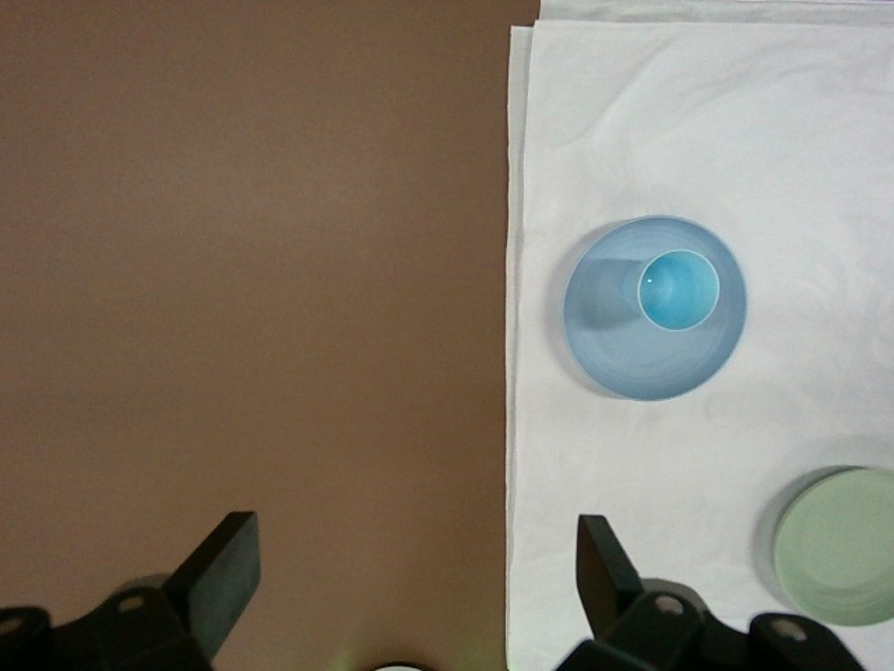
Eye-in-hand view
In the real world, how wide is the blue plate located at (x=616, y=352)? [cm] ~19.9 centimetres
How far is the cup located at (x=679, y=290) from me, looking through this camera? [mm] ~559 millimetres
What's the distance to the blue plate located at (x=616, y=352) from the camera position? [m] ~0.598 metres
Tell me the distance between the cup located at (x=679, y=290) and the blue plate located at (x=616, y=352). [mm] ~93 millimetres
